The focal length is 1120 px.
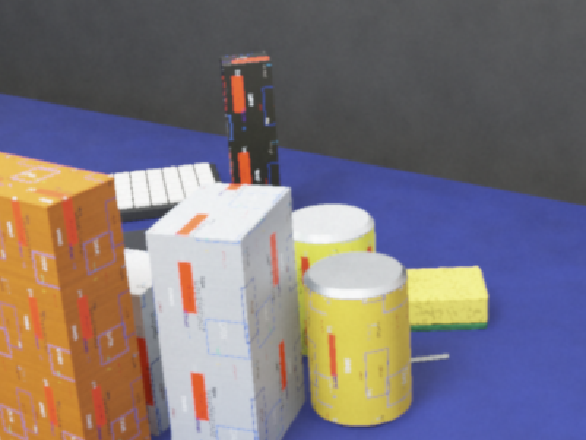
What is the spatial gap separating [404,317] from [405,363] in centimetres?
3.6

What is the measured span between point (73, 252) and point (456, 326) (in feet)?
1.216

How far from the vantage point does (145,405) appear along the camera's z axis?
2.533 feet

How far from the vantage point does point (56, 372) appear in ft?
2.369

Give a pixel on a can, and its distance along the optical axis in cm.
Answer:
[358,338], 77.5 cm

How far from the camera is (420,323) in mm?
936

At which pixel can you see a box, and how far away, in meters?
[250, 119], 1.090 meters

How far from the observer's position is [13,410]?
2.528ft

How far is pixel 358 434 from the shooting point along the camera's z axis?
2.620 feet

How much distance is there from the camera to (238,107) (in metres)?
1.084

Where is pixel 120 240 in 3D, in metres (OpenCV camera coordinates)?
(-0.112, 0.013, 0.725)

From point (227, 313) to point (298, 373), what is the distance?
0.123 metres

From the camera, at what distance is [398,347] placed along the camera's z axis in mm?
790

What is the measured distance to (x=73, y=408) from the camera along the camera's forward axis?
0.724m

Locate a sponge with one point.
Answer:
(447, 300)

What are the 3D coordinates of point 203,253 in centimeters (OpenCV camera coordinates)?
(-5.7, 2.1, 71.4)
